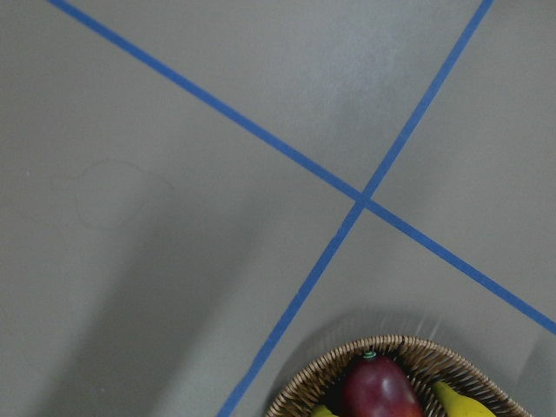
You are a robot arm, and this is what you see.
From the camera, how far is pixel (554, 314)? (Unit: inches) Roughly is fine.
16 inches

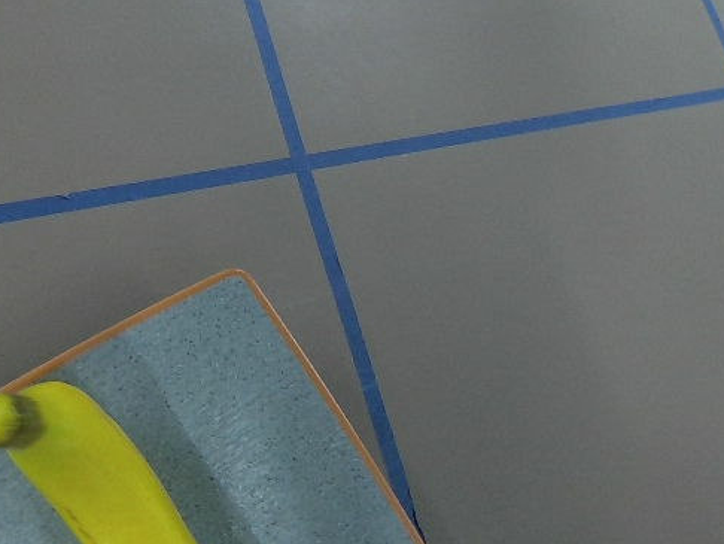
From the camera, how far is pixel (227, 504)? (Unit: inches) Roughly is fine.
12 inches

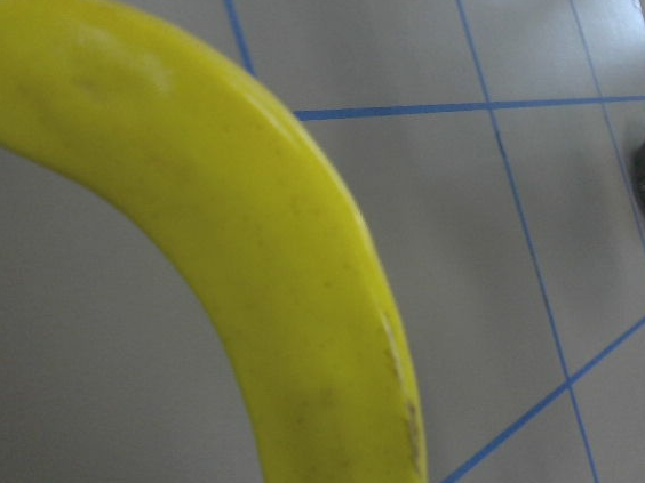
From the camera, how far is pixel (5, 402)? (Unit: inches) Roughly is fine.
13 inches

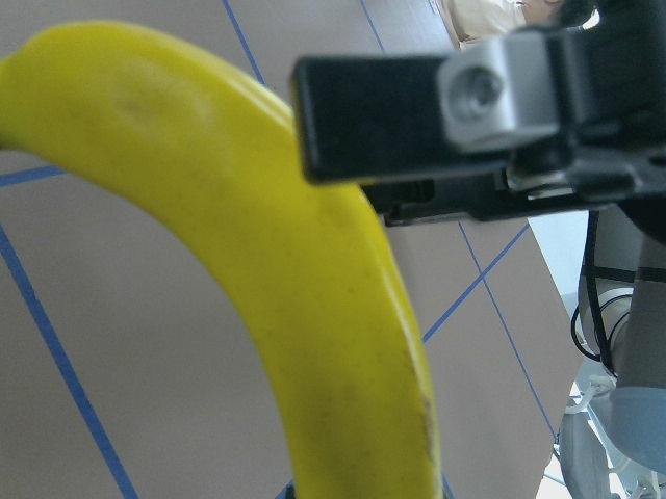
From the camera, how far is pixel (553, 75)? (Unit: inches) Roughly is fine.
3 inches

